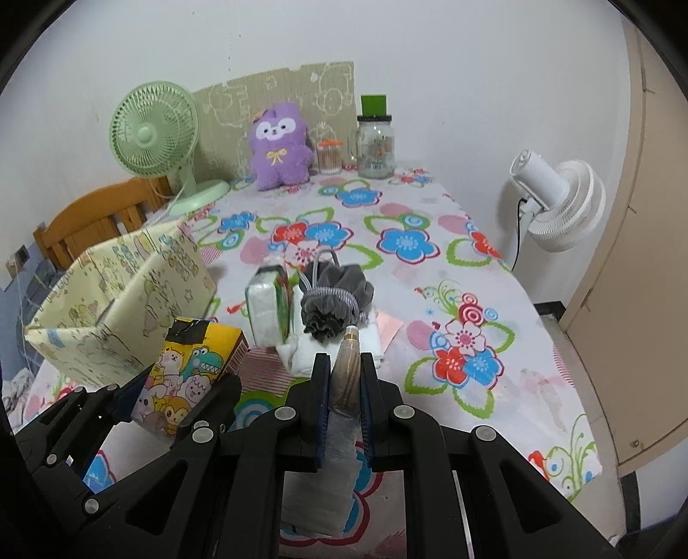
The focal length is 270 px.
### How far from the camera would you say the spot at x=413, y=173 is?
21.9 inches.

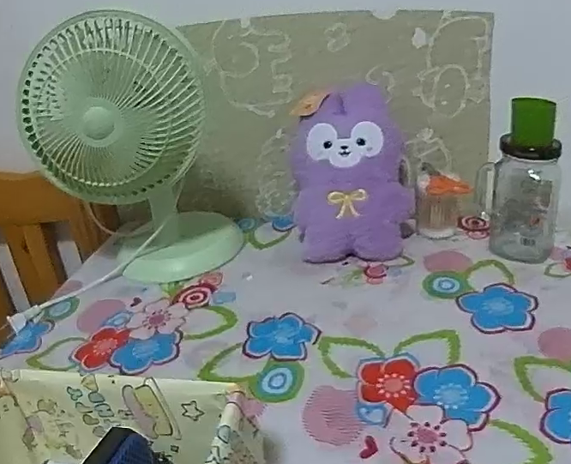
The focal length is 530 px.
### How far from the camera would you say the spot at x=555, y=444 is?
13.0 inches.

